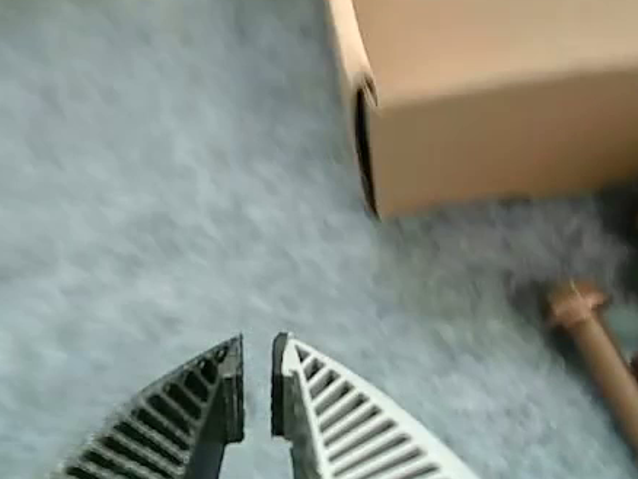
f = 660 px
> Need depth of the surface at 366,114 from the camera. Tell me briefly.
Maybe 16.5 cm.
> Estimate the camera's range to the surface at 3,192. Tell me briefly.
24.3 cm.
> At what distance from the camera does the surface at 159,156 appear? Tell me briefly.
Maybe 24.0 cm.
